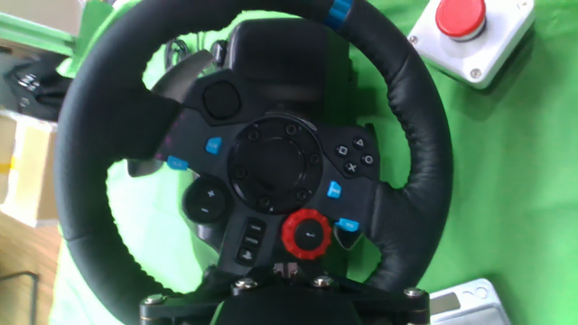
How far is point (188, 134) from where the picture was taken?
0.26m

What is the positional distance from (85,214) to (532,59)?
1.190 ft

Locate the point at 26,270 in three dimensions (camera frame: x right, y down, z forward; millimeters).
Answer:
(-1358, 572, 2095)

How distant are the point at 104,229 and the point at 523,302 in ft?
1.10

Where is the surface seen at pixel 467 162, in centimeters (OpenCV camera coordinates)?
(16.1, 0.4, 37.5)

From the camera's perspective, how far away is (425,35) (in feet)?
1.09

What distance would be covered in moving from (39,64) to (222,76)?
159.9cm

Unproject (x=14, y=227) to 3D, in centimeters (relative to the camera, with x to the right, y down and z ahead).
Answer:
(-147.2, 36.8, 217.5)

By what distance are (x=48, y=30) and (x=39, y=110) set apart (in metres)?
1.16

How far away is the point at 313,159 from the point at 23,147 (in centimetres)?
160.8

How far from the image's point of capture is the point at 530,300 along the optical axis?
34.6 centimetres

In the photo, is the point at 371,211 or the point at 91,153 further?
the point at 371,211

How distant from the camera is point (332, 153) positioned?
281 millimetres

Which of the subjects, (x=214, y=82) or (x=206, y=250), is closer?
(x=214, y=82)

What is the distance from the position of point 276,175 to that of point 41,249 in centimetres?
219.3

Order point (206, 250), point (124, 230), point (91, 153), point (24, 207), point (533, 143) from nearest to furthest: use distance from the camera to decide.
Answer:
point (91, 153) → point (533, 143) → point (206, 250) → point (124, 230) → point (24, 207)

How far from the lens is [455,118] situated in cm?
38.2

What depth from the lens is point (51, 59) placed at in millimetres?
1575

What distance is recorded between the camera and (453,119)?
38.2cm

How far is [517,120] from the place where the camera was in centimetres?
35.6

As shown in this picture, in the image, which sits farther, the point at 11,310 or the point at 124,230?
the point at 11,310

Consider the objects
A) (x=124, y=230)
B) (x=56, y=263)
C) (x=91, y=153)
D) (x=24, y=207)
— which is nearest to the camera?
(x=91, y=153)

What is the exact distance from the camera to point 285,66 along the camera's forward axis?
355 millimetres
